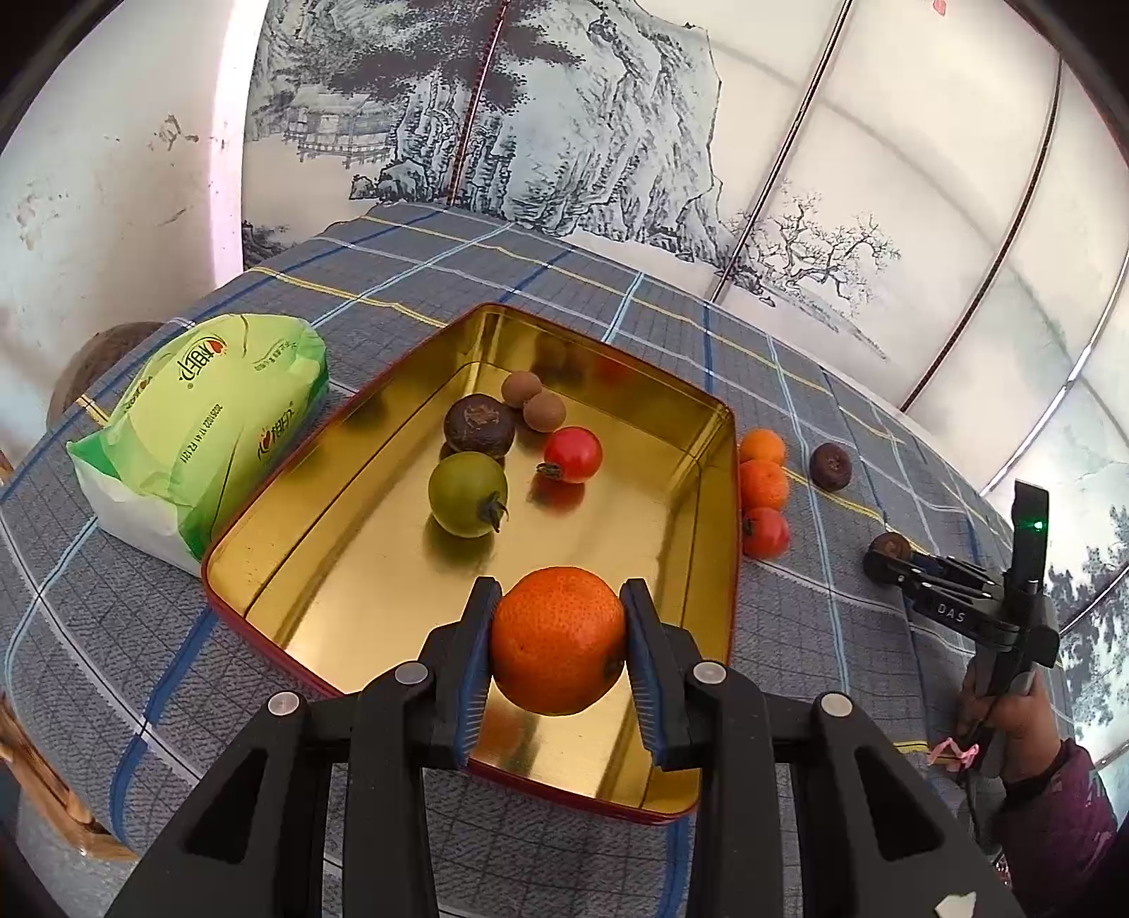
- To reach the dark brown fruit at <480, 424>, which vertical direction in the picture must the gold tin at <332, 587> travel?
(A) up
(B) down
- A
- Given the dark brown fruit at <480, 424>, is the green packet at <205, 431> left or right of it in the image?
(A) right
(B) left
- B
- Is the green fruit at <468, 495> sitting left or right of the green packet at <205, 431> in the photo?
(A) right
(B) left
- A
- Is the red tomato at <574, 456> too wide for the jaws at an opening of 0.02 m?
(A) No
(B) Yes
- B
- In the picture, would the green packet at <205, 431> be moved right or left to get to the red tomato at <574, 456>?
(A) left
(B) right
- B
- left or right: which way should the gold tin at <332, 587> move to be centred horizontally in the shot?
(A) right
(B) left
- A
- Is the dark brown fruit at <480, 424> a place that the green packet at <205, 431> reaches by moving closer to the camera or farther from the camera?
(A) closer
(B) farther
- B
